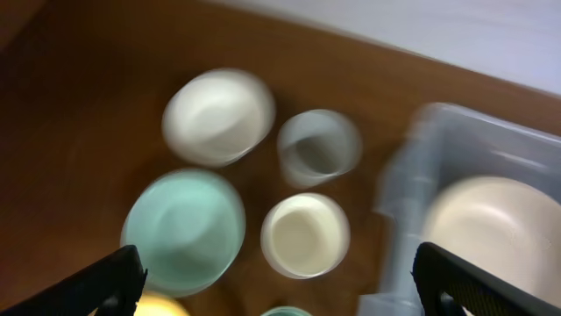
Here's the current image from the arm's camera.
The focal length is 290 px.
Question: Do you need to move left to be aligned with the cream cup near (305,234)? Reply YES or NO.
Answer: NO

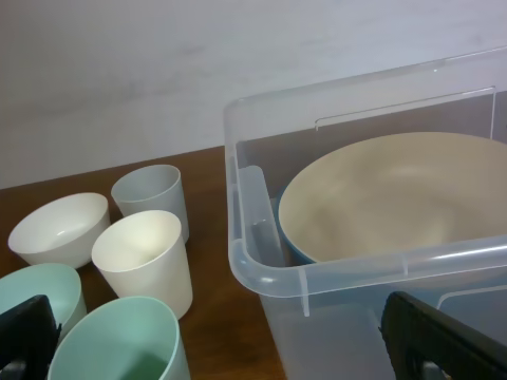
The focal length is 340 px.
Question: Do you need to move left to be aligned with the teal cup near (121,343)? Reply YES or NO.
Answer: YES

